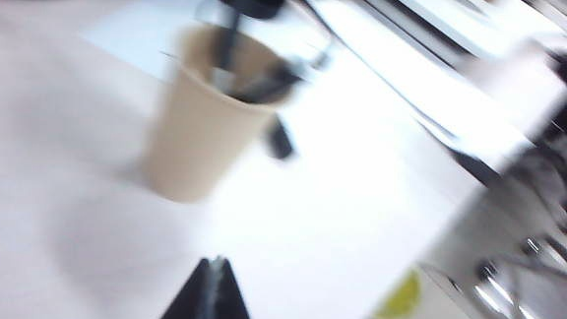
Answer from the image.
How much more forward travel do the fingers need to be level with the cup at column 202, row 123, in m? Roughly 0.130 m
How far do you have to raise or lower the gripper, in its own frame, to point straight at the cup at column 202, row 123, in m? 0.046 m down
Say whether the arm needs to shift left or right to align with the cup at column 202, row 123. Left
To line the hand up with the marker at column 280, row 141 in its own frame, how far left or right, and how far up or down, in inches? 0.9 in right, 4.9 in down
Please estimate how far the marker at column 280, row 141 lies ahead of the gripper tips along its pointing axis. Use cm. Roughly 22.7 cm
